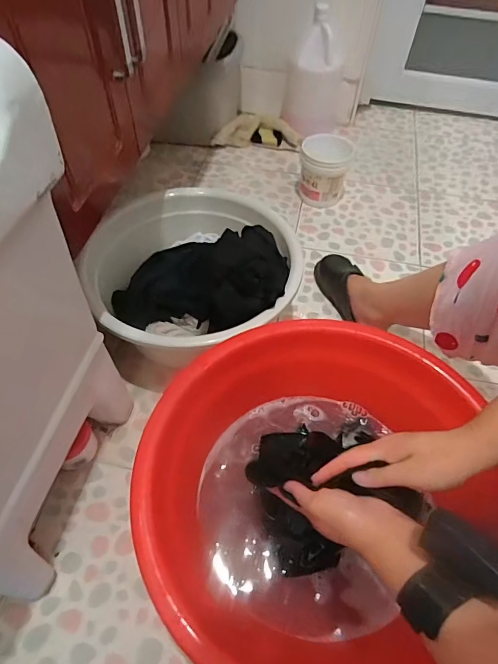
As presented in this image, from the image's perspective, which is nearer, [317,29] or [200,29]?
[200,29]

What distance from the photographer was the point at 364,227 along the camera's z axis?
1.027 m

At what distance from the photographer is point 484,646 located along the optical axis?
23.8 centimetres

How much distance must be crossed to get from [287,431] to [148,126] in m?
0.988

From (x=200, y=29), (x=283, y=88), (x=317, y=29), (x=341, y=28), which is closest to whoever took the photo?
(x=200, y=29)

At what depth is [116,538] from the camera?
1.812 ft

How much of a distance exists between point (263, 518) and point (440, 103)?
1.379m

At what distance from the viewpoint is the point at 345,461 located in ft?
1.191

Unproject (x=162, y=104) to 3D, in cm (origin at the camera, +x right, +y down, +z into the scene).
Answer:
(-23.0, -58.1, 112.6)

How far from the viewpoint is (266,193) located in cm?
111.9

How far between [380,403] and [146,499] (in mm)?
398

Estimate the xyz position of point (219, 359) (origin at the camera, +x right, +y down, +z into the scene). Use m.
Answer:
(-0.045, 0.047, 0.575)

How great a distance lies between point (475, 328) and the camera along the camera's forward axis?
547 mm

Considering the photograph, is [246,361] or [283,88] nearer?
[246,361]

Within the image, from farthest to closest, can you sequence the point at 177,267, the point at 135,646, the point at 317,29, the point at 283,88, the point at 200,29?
the point at 283,88 → the point at 317,29 → the point at 200,29 → the point at 177,267 → the point at 135,646

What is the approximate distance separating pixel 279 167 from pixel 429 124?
1.726 ft

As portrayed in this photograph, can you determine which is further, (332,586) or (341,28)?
(341,28)

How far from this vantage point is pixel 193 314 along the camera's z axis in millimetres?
720

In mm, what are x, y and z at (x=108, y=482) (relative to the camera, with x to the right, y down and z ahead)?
(-230, 251, 602)

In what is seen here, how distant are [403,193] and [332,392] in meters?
0.706

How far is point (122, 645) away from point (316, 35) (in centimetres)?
133.1

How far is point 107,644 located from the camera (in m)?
0.463

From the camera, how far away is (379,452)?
351 mm
